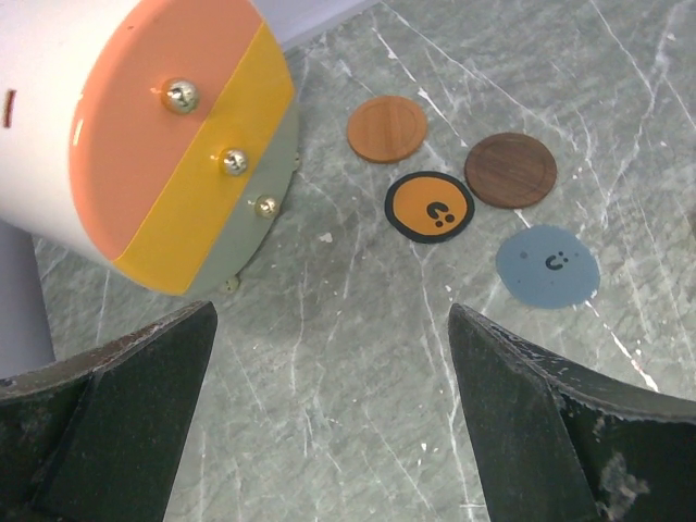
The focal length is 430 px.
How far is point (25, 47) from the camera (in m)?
0.248
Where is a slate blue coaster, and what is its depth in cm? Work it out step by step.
Location: (547, 269)
Endpoints: (508, 289), (588, 249)
Size in pixels = √((588 − 508)² + (289 − 249)²) = 89 px
Physical size ≈ 8.5 cm
Distance from the camera = focal length × physical size ÷ size in pixels = 430 × 8.5 ÷ 89 = 41.1 cm
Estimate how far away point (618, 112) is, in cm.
44.3
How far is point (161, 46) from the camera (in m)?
0.257
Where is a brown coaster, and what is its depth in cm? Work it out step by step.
Location: (511, 173)
Endpoints: (464, 170), (556, 170)
Size in pixels = 556 − 464 = 92 px
Physical size ≈ 9.0 cm
Distance from the camera = focal length × physical size ÷ size in pixels = 430 × 9.0 ÷ 92 = 42.1 cm
